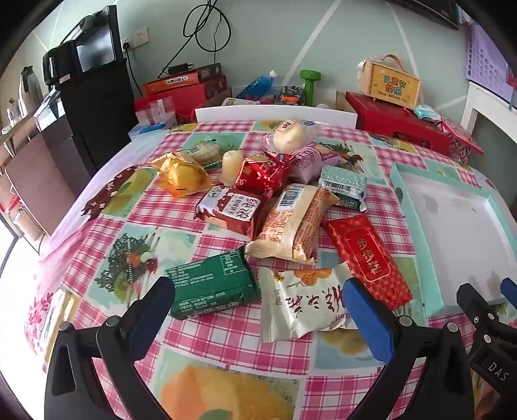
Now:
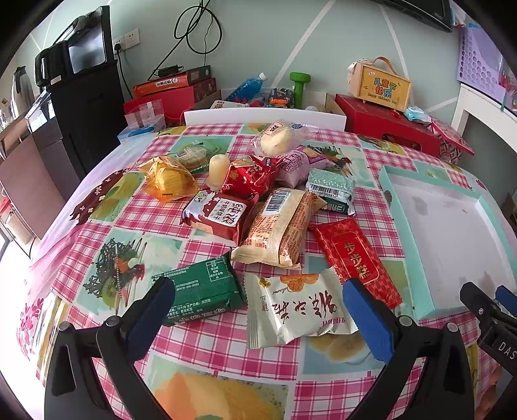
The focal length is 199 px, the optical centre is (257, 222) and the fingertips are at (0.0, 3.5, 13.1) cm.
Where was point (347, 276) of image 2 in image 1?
[359, 271]
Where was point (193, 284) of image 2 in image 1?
[207, 277]
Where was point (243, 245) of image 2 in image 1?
[257, 239]
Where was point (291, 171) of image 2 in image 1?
[304, 167]
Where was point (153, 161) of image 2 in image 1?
[166, 156]
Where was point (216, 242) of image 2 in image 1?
[230, 236]
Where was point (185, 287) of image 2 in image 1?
[199, 280]
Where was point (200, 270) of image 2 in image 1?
[215, 263]
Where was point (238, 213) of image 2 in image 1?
[252, 208]
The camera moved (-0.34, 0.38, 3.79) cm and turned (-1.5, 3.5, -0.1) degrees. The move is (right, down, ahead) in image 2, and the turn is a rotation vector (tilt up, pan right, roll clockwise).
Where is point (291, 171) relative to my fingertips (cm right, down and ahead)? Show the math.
Match in image 1: (304, 167)
Lens distortion: small
With the camera's turn undone = (304, 167) rotated by (1.5, -3.5, 0.1) degrees = (292, 162)
Parallax in y = 162 - 171 = -9 px, too small to triangulate
Estimated depth ≈ 23.9 cm
Right of the camera ≈ 4.2 cm
Down from the camera ≈ -6.3 cm
Offset = (right, down, depth) - fingertips = (4.2, -6.3, 23.9) - (0.0, 3.5, 13.1) = (4.2, -9.8, 10.8) cm
Between the fingers? no
